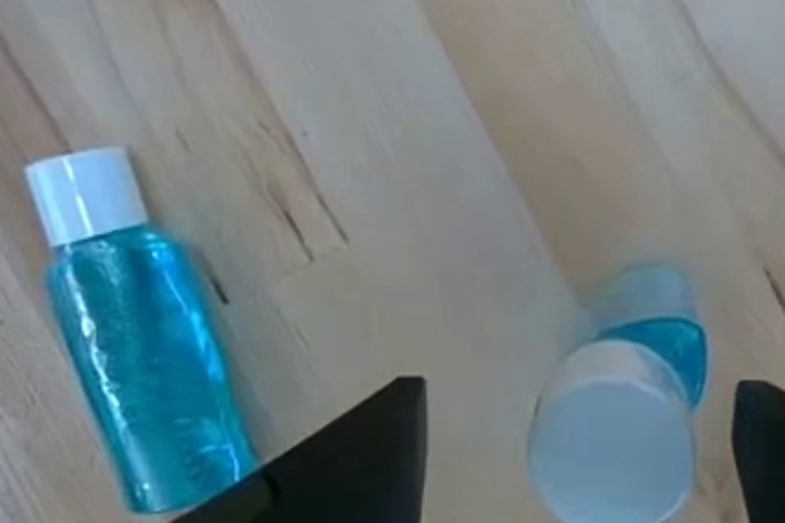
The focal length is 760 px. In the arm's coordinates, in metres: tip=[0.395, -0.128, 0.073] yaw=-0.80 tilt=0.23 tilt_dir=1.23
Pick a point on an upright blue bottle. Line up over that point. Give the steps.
Upright blue bottle: at (615, 430)
Where the gripper would land: (581, 409)
Error right in the picture ≈ 0.004 m
Error up in the picture ≈ 0.000 m
Picture right, in the arm's axes = (cos(yaw), sin(yaw)) = (cos(-0.80), sin(-0.80)) = (0.697, -0.717)
Picture up, in the arm's axes = (-sin(yaw), cos(yaw)) = (0.717, 0.697)
Move = error right × picture right + error up × picture up = 0.004 × (0.697, -0.717) + 0.000 × (0.717, 0.697) = (0.003, -0.003) m
Target = tip + move = (0.395, -0.128) + (0.003, -0.003) = (0.398, -0.131) m
Distance to move = √(0.003² + (-0.003)²) = 0.004 m
Lined up before moving (within 0.02 m)? 0.004 < 0.02, so yes
